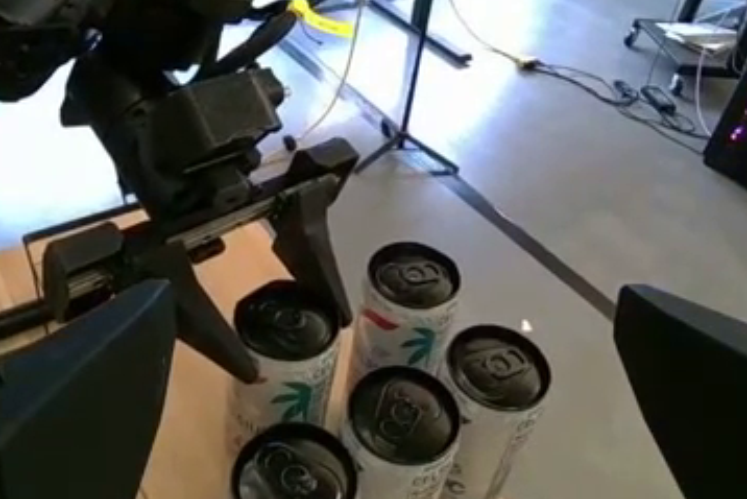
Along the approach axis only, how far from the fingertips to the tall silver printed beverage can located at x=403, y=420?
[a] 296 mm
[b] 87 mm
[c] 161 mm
[c]
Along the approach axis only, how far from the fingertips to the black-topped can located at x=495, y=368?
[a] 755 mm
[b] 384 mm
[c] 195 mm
[c]
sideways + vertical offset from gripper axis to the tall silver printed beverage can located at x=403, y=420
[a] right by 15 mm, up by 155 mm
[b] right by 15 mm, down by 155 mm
[b]
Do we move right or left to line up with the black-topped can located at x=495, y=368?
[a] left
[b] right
[b]
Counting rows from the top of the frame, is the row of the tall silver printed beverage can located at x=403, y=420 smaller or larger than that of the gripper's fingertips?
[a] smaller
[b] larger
[b]
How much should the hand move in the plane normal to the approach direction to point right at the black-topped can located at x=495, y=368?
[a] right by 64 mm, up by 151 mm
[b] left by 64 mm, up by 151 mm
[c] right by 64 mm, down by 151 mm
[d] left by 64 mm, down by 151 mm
[c]
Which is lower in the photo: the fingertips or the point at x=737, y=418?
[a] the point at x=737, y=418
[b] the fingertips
[a]
